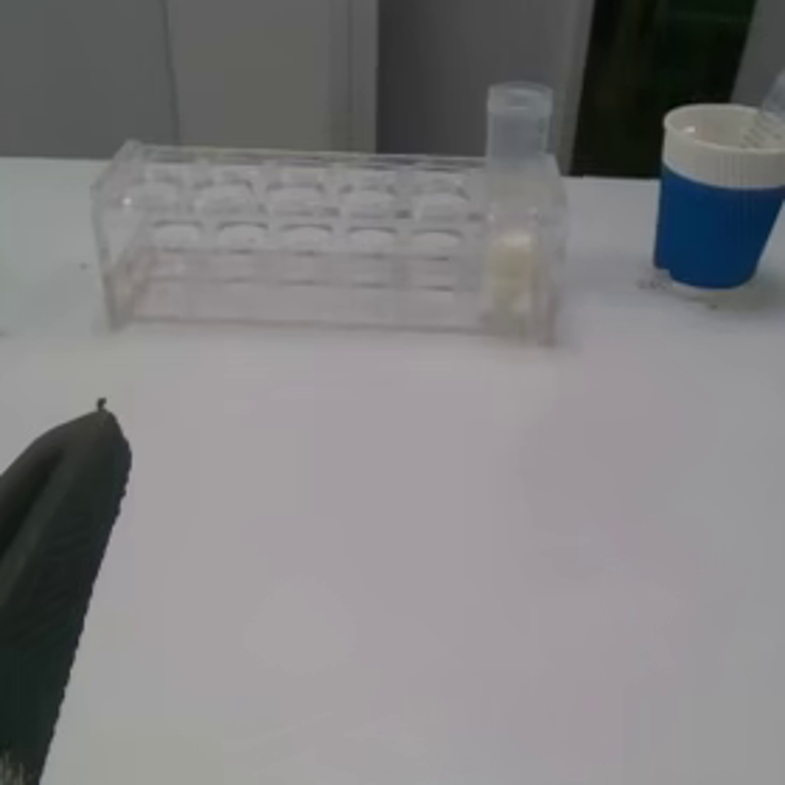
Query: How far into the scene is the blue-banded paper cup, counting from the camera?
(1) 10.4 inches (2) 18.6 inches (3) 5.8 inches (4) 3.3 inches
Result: 2
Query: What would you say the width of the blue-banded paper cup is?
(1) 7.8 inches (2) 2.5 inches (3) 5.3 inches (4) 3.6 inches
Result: 2
